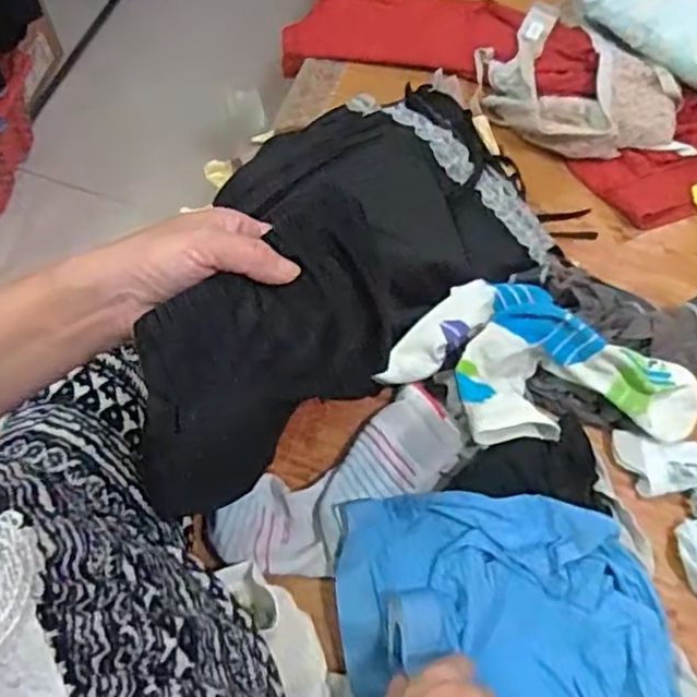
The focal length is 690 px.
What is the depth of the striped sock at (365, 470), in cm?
62.9
